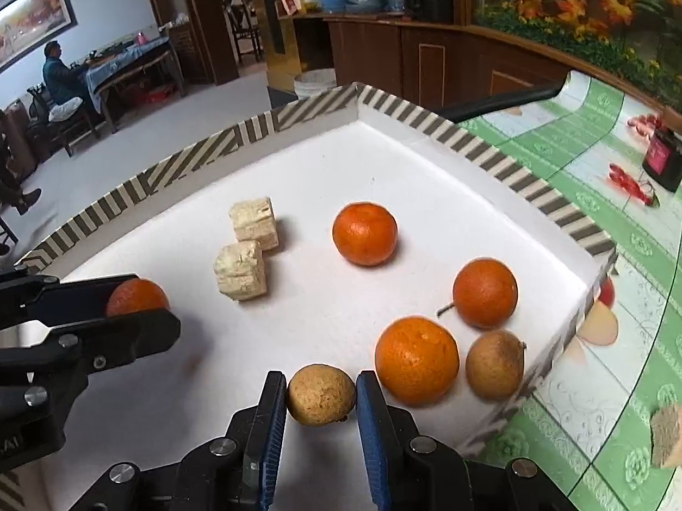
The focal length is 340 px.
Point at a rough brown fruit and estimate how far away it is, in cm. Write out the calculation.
Position in the image: (321, 394)
Opposite edges: (321, 363), (321, 426)
Span in the image = 426 - 363 = 63 px
Physical span ~ 2.2 cm
Depth = focal length * physical span / span in the image = 340 * 2.2 / 63 = 11.9 cm
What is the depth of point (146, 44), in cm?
241.8
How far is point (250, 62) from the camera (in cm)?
327.4
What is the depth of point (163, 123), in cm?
245.1
